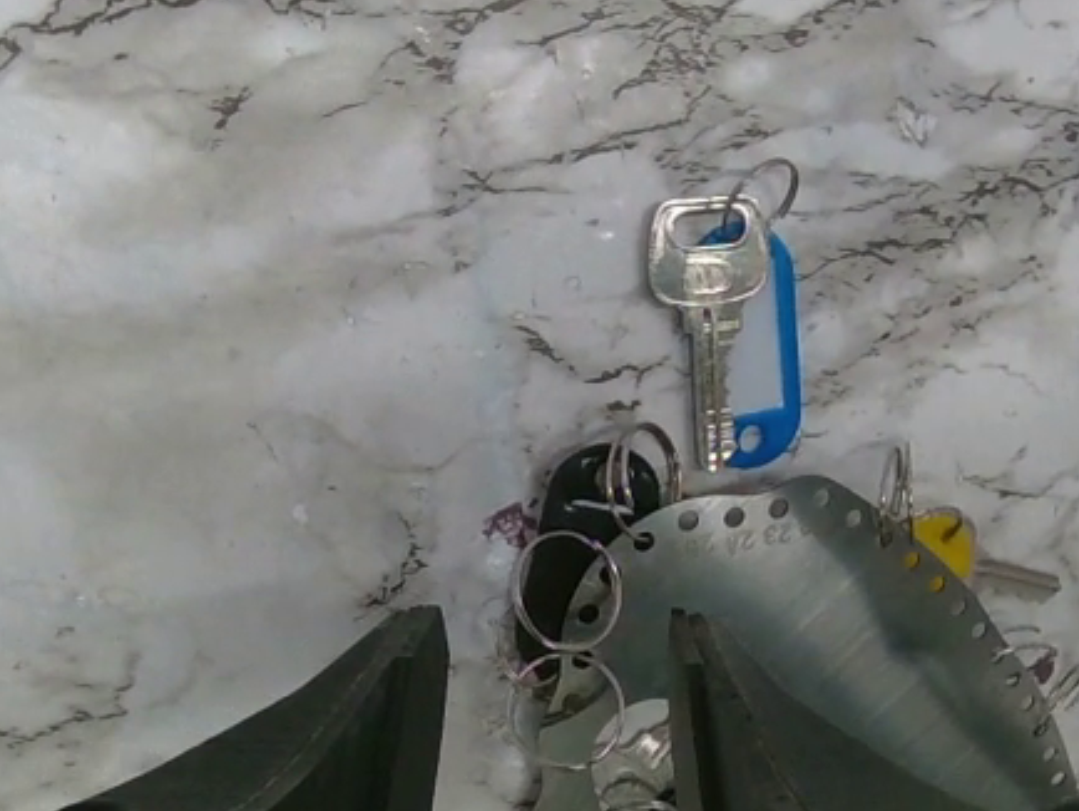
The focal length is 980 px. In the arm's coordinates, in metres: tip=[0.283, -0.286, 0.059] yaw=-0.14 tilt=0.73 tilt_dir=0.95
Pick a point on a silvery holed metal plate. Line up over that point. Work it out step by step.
Silvery holed metal plate: pixel (866, 628)
Where the gripper would land: (479, 558)
Error right in the image ≈ 0.082 m
Error up in the image ≈ -0.021 m
Image right, in the arm's axes = (cos(yaw), sin(yaw)) = (cos(-0.14), sin(-0.14)) = (0.990, -0.140)
Image up, in the arm's axes = (-sin(yaw), cos(yaw)) = (0.140, 0.990)
Move = error right × image right + error up × image up = 0.082 × (0.990, -0.140) + (-0.021) × (0.140, 0.990) = (0.078, -0.032) m
Goal = tip + move = (0.283, -0.286) + (0.078, -0.032) = (0.361, -0.318) m
Distance to move = √(0.078² + (-0.032)²) = 0.084 m
Already lined up (within 0.02 m)? 0.084 ≥ 0.02, so no
